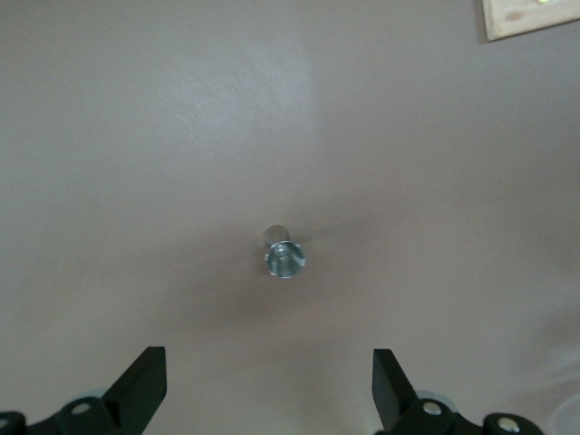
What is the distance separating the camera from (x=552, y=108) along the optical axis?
566mm

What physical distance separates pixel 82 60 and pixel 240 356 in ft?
1.605

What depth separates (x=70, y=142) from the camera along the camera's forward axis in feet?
1.565

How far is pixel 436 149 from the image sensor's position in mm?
553

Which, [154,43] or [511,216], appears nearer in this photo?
[154,43]

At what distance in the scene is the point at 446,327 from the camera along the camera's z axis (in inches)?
24.39

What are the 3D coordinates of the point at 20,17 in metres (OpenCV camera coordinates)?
(-0.344, -0.257, 0.442)

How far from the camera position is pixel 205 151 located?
50.5cm

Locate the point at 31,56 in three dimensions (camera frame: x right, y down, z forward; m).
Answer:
(-0.339, -0.214, 0.451)

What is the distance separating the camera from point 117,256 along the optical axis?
0.516 meters

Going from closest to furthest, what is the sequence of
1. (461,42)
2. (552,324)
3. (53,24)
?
(53,24) < (461,42) < (552,324)

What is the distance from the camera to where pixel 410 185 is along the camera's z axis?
1.832 feet

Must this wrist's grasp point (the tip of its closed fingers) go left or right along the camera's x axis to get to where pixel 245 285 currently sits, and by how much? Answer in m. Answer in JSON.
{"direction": "left", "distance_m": 0.065}

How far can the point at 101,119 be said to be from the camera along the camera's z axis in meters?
0.477

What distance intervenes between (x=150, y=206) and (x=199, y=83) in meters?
0.187

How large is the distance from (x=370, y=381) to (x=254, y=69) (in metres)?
0.547

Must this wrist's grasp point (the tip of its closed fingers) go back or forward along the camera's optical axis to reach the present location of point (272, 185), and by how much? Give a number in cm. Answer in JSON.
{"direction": "forward", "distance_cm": 36.4}

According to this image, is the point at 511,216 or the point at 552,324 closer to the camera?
the point at 511,216

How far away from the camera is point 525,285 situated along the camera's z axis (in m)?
0.625

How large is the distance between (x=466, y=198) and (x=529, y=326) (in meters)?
0.285

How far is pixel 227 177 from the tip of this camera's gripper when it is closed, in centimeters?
38.4

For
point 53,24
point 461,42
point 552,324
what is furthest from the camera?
point 552,324

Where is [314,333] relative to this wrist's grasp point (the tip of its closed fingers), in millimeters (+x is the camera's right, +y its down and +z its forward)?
(47, 125, 421)

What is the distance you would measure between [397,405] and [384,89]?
0.494 metres

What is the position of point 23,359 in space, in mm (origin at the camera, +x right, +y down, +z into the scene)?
(-406, 207, 525)

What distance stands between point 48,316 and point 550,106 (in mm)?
849

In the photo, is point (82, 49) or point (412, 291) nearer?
point (82, 49)
